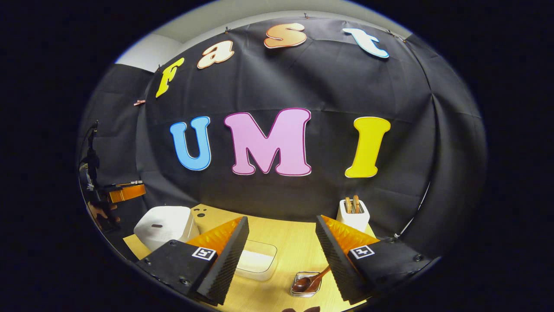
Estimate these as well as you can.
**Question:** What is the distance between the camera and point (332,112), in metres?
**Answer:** 0.461 m

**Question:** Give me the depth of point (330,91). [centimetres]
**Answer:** 43.4 cm

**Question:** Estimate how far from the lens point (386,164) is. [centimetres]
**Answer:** 47.1 cm

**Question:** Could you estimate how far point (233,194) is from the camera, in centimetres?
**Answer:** 69.8 cm

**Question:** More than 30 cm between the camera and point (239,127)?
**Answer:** yes

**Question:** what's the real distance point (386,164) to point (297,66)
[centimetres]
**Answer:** 59.2 cm

